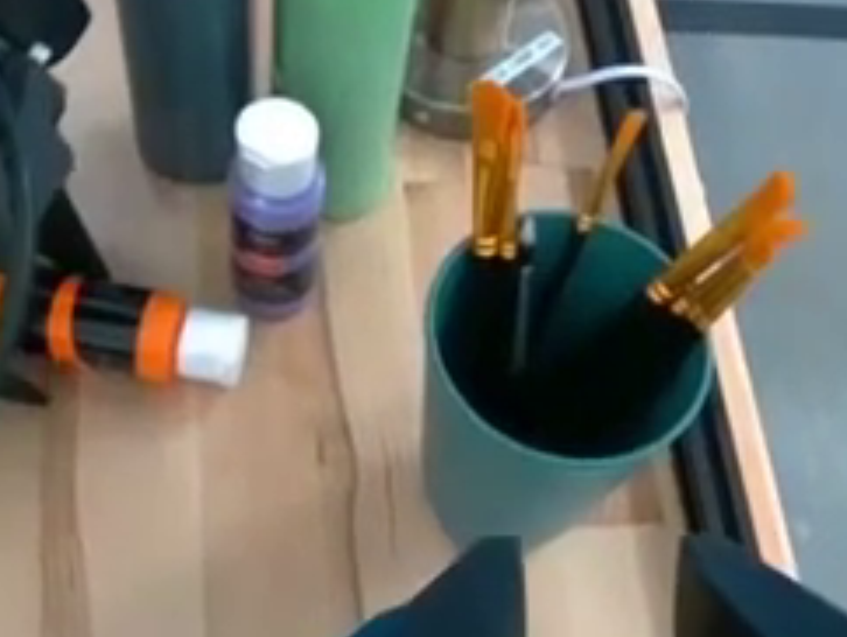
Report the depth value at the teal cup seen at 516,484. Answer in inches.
13 inches
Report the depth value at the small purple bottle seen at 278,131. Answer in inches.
15 inches
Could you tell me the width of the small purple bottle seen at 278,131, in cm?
3 centimetres
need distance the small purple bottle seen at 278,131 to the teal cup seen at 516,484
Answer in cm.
14 centimetres
